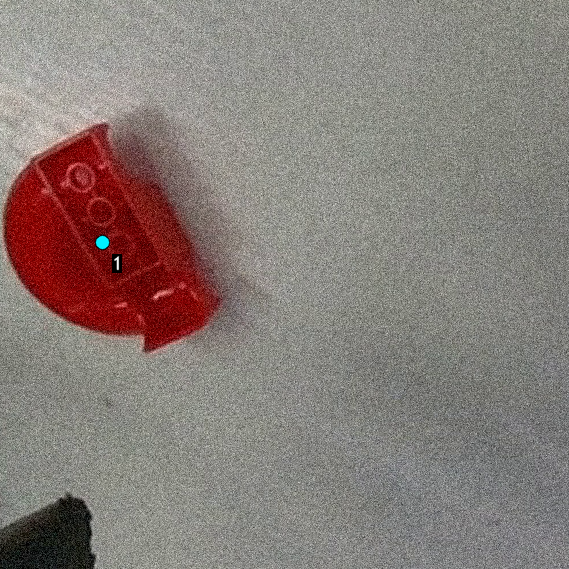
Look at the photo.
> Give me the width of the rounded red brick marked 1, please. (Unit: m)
About 0.039 m
